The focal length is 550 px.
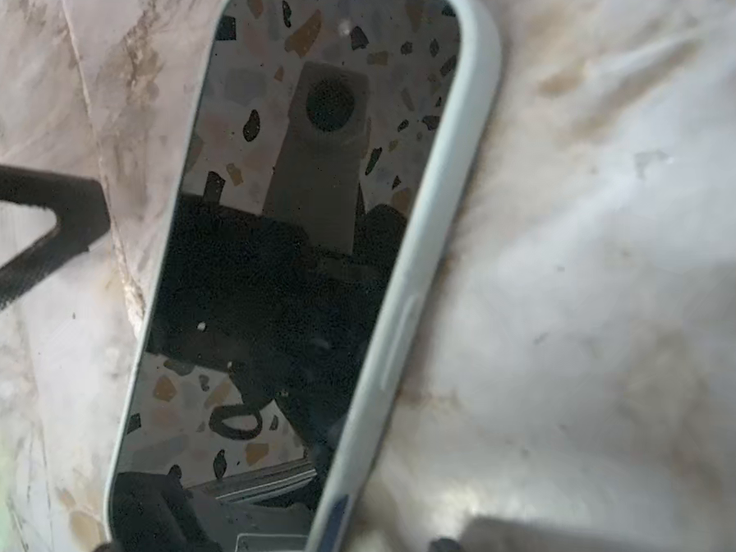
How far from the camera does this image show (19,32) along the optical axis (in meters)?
0.237

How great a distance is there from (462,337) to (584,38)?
0.159ft

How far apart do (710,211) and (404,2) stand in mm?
57

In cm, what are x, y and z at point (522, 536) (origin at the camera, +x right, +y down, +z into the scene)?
(2.3, 3.8, 9.4)

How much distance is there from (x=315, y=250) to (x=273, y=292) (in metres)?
0.014

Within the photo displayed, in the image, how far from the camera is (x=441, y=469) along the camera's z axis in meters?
0.103

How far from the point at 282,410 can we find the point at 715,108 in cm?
8.5

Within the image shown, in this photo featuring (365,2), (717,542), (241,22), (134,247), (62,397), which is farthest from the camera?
(62,397)

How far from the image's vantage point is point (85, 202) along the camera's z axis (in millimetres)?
145

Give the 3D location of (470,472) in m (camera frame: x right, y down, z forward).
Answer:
(0.016, 0.031, 0.100)

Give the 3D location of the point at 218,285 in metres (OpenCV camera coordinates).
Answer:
(-0.036, 0.002, 0.127)

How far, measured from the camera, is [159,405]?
0.139 metres

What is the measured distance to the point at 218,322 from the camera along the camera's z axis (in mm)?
127

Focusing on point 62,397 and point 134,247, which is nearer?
point 134,247

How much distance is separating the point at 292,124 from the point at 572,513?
82 millimetres

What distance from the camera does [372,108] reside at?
0.103 m

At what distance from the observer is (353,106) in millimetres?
105

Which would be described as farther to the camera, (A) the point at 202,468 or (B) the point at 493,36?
(A) the point at 202,468

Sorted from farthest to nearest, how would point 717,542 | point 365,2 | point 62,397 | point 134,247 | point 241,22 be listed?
point 62,397, point 134,247, point 241,22, point 365,2, point 717,542

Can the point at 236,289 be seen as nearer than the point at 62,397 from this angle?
Yes

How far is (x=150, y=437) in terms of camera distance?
0.459ft

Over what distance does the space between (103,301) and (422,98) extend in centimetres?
13.4

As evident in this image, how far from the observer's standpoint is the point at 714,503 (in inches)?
3.17
